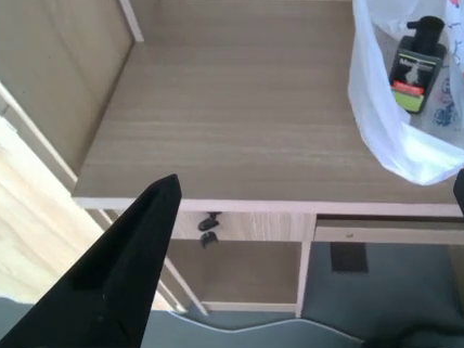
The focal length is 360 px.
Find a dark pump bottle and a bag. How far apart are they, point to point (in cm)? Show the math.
Dark pump bottle: at (416, 67), depth: about 47.1 cm
Bag: at (424, 144), depth: about 39.0 cm
Offset across the image: about 11.8 cm
Depth offset = 47.1 - 39.0 = 8.1 cm
Distance = sqrt(offset across the image^2 + depth offset^2) = sqrt(11.8^2 + 8.1^2) = 14.3 cm
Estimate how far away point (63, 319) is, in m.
0.074
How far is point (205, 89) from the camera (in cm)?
55.8
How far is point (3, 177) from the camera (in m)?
0.468
